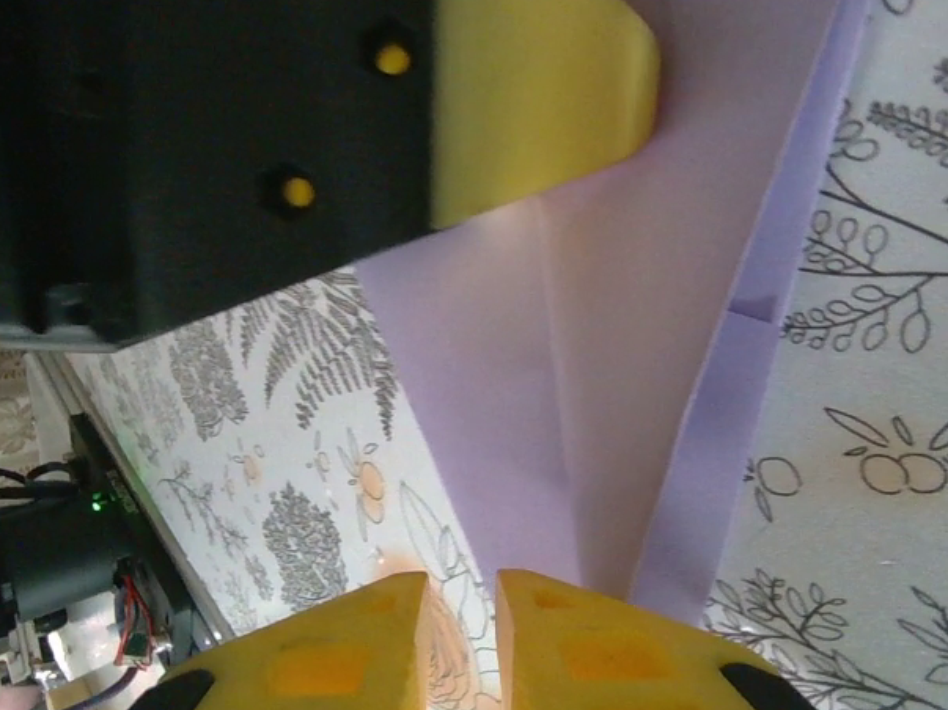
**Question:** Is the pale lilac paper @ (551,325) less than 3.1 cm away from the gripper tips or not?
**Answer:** nope

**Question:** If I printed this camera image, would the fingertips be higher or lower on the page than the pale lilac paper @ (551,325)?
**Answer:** lower

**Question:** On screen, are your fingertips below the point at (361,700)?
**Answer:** nope

